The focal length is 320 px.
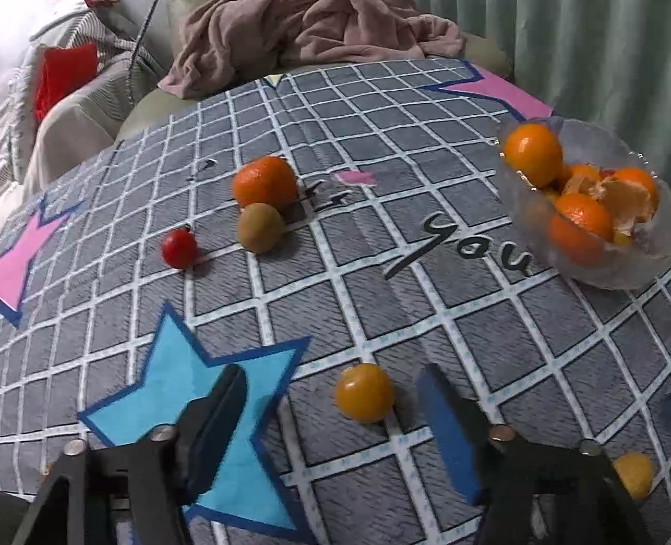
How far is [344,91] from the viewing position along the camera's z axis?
0.309 meters

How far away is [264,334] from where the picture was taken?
14.3 centimetres

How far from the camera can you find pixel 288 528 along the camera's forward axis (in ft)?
0.294

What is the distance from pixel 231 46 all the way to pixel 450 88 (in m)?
0.525

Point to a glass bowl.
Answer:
[642,271]

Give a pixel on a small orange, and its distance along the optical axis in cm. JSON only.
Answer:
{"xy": [363, 392], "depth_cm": 10.6}

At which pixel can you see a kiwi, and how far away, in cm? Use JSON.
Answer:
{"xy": [261, 227], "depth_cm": 16.4}

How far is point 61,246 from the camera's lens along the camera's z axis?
21.9 centimetres

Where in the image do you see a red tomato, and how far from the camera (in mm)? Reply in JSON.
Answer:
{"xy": [179, 249], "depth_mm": 166}

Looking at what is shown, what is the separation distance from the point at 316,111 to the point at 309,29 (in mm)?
489

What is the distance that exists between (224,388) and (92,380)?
111 millimetres

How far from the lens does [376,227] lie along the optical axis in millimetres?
175

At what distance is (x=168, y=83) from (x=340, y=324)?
764 millimetres

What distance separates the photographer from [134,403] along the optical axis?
0.412 feet

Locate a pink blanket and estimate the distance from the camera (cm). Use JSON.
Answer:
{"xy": [319, 28], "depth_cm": 57.2}

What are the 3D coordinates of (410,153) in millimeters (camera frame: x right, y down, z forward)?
(55, -86, 218)

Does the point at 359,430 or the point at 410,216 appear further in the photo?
the point at 410,216

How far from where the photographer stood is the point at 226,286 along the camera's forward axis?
16.3cm

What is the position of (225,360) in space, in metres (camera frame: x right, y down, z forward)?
(-0.050, 0.040, 0.137)

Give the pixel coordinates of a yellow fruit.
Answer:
(633, 474)

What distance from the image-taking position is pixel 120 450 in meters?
0.062

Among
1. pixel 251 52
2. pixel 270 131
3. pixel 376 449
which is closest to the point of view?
pixel 376 449

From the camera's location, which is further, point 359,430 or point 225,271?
point 225,271
